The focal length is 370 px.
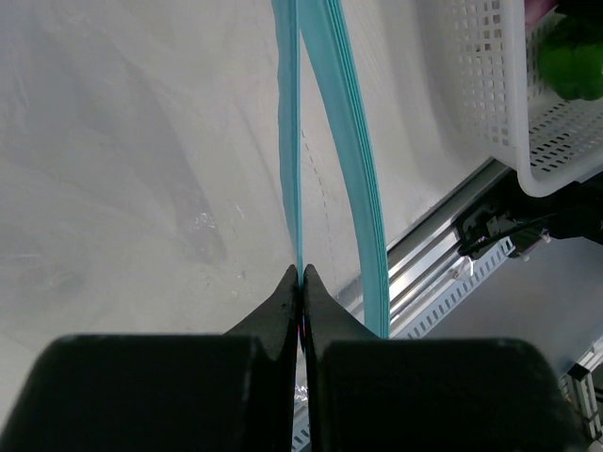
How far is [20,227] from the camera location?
257 mm

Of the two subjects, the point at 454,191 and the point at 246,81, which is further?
the point at 454,191

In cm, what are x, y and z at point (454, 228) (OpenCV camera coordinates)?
(18.7, 0.7, 44.8)

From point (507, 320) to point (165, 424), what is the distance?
634 mm

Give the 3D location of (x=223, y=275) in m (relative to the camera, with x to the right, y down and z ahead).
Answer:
(-0.072, 0.048, 0.339)

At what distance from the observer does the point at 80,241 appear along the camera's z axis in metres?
0.278

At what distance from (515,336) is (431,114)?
1.352 ft

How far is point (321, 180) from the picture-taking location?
35.4 centimetres

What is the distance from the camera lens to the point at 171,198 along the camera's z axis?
298 mm

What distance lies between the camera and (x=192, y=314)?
1.107 ft

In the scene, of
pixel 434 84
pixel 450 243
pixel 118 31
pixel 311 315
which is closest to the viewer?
pixel 311 315

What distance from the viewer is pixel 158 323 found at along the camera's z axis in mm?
326

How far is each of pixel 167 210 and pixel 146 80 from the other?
98 mm

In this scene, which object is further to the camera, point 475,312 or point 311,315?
point 475,312

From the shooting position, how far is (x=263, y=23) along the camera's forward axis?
0.288m

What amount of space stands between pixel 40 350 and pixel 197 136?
210 millimetres

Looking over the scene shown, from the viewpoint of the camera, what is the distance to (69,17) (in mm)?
236

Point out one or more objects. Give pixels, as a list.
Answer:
- teal zipper (293, 141)
